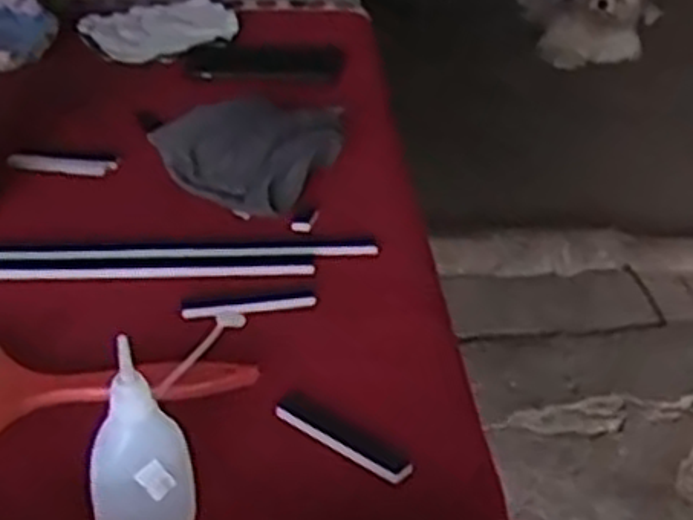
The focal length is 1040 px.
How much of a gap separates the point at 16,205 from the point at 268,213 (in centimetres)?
18.8

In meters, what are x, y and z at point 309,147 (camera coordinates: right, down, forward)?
(-0.028, -0.087, 0.805)

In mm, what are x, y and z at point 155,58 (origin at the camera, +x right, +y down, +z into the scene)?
(-194, -204, 1060)

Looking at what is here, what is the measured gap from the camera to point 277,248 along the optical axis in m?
0.725

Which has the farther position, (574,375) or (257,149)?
(574,375)

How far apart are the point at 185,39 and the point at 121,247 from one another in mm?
434

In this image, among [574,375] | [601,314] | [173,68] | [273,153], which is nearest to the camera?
[273,153]

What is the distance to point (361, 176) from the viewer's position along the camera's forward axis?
2.616 ft

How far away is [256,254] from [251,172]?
0.319 feet

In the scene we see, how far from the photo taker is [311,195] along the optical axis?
0.776 meters

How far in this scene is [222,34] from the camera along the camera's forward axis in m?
1.112

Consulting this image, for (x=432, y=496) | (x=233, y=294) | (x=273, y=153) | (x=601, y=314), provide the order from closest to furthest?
(x=432, y=496) → (x=233, y=294) → (x=273, y=153) → (x=601, y=314)

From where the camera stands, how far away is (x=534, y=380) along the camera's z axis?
181.3cm

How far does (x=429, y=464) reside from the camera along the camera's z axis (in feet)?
1.737

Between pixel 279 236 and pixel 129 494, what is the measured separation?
0.320m

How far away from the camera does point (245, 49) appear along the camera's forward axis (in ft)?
3.545

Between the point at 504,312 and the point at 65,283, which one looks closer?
the point at 65,283

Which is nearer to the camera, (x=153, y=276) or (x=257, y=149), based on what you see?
(x=153, y=276)

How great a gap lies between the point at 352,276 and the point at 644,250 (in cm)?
167.4

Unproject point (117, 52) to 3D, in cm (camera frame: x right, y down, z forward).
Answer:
(-23.8, -21.5, 108.3)

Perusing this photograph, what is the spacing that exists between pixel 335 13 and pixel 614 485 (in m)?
0.880

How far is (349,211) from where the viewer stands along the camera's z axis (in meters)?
0.757

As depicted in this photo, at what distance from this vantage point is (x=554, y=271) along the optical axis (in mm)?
2132
